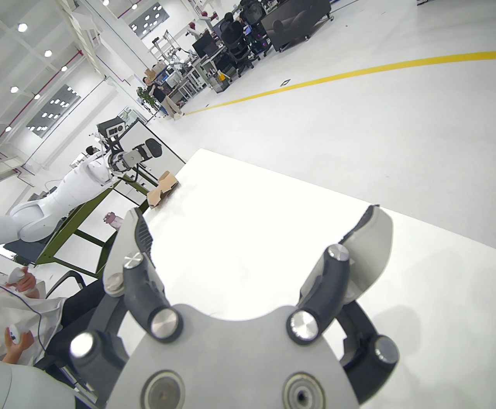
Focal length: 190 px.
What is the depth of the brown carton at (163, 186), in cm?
76.5
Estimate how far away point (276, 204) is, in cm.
37.3
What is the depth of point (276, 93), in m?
2.362
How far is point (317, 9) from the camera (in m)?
2.242
